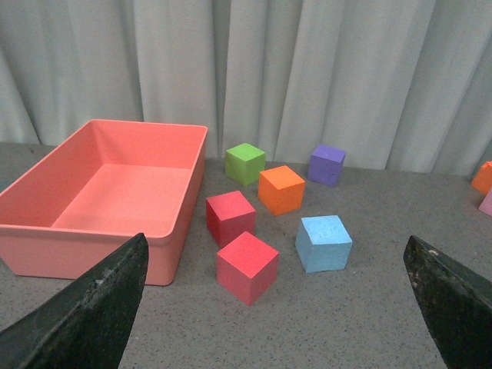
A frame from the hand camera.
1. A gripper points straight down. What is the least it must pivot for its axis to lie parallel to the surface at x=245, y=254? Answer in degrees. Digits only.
88
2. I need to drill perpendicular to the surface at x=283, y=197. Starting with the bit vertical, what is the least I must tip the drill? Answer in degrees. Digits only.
89
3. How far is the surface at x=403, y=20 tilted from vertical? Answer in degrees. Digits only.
1
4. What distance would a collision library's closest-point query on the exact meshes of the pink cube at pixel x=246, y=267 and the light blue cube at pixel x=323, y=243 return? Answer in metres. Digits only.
0.050
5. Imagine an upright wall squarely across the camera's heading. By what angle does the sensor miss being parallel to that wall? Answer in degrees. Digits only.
33
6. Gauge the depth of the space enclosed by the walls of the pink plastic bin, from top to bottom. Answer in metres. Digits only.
0.099
